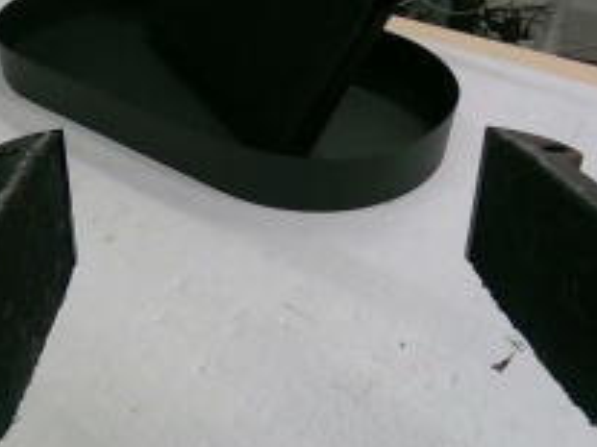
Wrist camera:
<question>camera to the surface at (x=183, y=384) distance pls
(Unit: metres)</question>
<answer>The depth is 0.215 m.</answer>
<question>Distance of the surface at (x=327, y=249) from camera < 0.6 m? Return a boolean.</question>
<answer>True</answer>
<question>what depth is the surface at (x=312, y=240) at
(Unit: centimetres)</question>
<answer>It's 27.8 cm away.</answer>
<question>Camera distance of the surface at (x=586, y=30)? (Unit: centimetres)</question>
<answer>Depth: 209.7 cm.</answer>
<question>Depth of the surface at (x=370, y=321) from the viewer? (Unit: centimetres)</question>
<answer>Roughly 24.4 cm.</answer>
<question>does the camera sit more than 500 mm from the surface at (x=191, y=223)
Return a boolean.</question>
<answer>False</answer>
